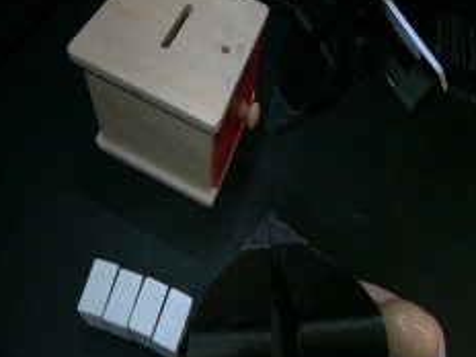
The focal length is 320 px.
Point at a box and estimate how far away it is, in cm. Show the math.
Position in the image: (173, 62)
Edges: (83, 29), (230, 103)
Apparent size = sqrt((230 - 83)^2 + (103 - 29)^2) = 165 px
Real size ≈ 14.9 cm
Distance = focal length * real size / apparent size = 320 * 14.9 / 165 = 28.9 cm
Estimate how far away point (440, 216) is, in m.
0.42
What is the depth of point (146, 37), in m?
0.31
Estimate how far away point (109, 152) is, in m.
0.38
